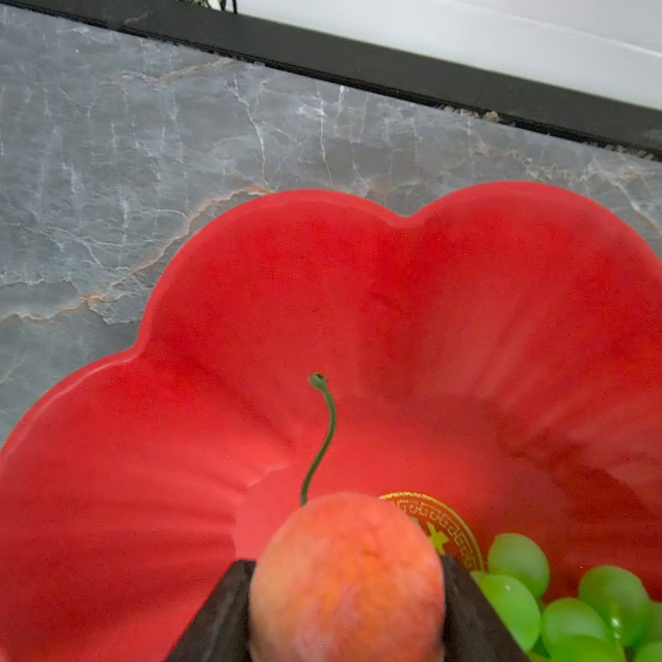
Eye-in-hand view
Toward which side of the frame must the red flower-shaped fruit bowl seen at (541, 397) be moved to get to the peach? Say left or right. -> left
Relative to the red flower-shaped fruit bowl seen at (541, 397), is the peach up or down in the image? -> down
The red flower-shaped fruit bowl seen at (541, 397) is where the peach needs to go. Does it have to move closer to the camera or farther from the camera? -> farther
